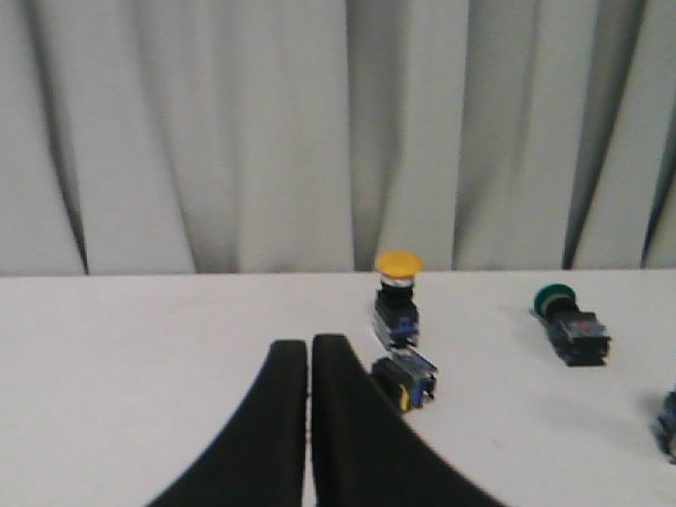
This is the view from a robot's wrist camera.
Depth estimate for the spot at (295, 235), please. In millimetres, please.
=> 656 mm
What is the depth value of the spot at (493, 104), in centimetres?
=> 60.4 cm
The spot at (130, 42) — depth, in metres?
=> 0.539 m
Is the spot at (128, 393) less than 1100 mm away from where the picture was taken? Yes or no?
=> Yes
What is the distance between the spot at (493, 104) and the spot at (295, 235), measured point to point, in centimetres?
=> 23.8 cm
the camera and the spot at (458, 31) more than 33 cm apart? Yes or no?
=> Yes
